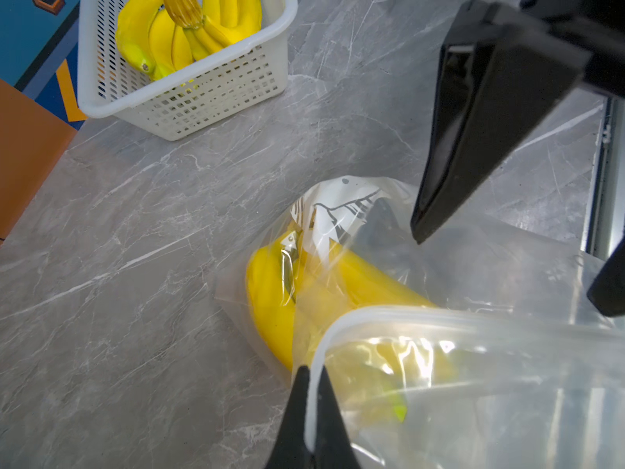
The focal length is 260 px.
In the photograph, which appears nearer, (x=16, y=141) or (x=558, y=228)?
(x=558, y=228)

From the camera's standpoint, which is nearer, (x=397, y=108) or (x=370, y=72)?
(x=397, y=108)

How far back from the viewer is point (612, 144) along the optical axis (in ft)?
0.869

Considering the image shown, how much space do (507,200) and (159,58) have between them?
0.447 meters

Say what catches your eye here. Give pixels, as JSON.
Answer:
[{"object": "clear bag", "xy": [271, 300]}]

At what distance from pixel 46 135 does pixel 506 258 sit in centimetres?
67.8

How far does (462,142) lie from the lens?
3.32 inches

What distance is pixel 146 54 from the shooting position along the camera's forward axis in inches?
12.29

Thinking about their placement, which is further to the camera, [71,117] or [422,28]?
[71,117]

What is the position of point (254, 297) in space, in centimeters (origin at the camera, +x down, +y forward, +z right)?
(4.6, 20.6, -4.5)

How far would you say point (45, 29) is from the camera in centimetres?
39.9

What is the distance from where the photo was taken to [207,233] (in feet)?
1.091

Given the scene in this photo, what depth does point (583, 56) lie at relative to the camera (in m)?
0.063

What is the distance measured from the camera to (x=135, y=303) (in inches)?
12.78

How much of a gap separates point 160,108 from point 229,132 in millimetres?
88

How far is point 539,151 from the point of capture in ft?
0.908

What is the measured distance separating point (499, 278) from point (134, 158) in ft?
1.613

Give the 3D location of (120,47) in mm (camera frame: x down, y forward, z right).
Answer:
(-212, 314, -231)
